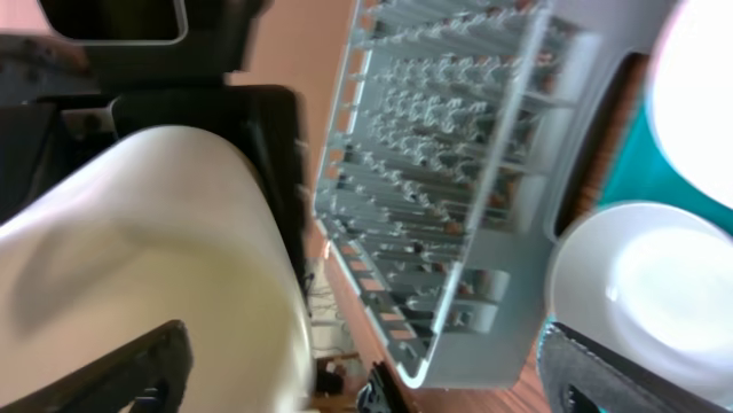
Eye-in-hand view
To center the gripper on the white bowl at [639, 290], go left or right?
Looks like right.
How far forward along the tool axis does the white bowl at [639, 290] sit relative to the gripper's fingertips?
I'd say 0.139 m.
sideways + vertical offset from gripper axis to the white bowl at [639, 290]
Move 0.192 m to the right and 0.090 m down.
